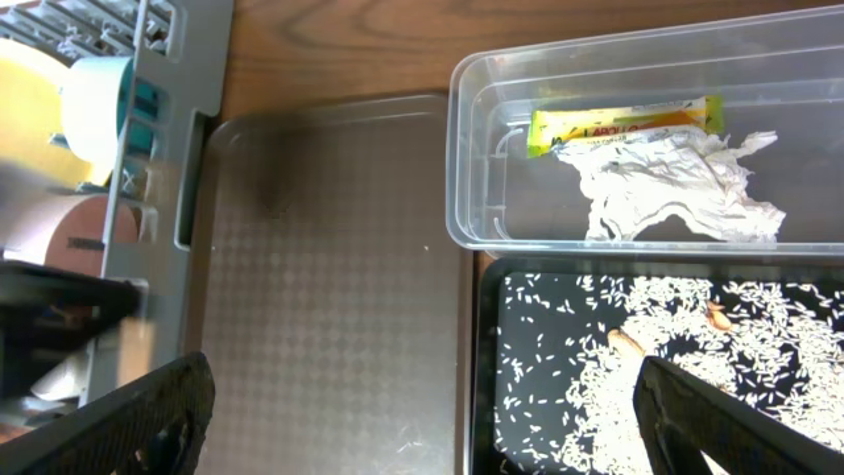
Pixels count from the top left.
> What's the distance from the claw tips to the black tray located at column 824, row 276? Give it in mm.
338
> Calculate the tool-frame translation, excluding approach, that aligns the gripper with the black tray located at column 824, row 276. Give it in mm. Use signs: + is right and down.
275, 74
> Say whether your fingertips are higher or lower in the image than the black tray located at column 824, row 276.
lower
